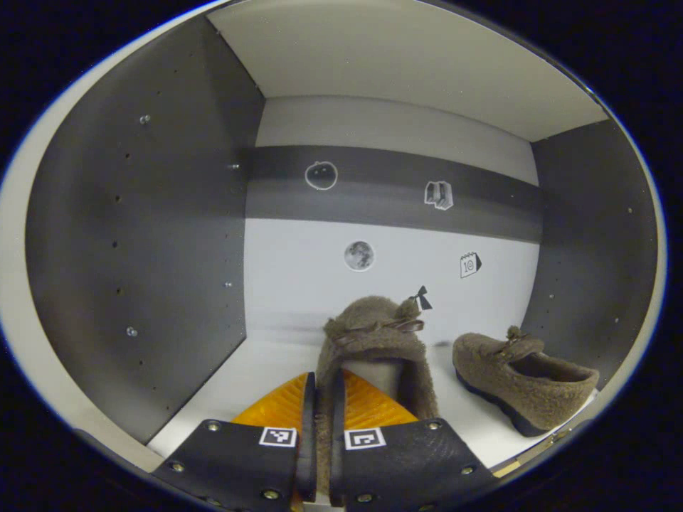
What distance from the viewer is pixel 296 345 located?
31.9 cm

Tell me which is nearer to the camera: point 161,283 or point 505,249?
point 161,283

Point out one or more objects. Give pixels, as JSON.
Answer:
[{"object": "brown fuzzy shoe", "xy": [375, 334]}]

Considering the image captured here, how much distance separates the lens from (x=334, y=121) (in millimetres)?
275

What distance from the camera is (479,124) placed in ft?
0.887

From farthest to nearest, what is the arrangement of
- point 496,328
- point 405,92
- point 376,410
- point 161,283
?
point 496,328 → point 405,92 → point 161,283 → point 376,410

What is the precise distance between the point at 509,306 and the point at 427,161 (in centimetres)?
33.1

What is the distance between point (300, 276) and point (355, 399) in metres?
0.218

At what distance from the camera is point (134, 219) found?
0.098 m

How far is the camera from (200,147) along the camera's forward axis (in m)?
0.154

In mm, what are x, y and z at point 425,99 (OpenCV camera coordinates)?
(140, -278, 257)

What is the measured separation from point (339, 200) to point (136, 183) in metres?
0.236

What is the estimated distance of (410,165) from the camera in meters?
0.285

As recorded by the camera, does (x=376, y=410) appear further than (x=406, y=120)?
No

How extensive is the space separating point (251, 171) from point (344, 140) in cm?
13.8

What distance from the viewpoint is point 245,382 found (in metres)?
0.219

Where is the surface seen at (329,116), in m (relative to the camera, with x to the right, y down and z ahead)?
(-0.013, -0.230, 0.274)

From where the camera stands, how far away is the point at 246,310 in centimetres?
30.9
